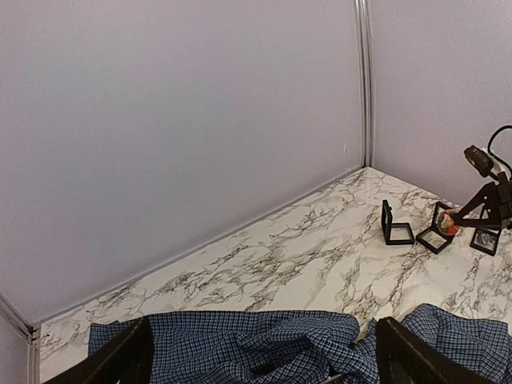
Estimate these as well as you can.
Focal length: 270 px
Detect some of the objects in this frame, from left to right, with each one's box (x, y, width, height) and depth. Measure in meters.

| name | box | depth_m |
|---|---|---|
| dark checkered cloth | [89, 305, 423, 79] | 0.308 |
| black square holder | [381, 200, 34, 46] | 0.535 |
| black square holder | [416, 202, 38, 52] | 0.563 |

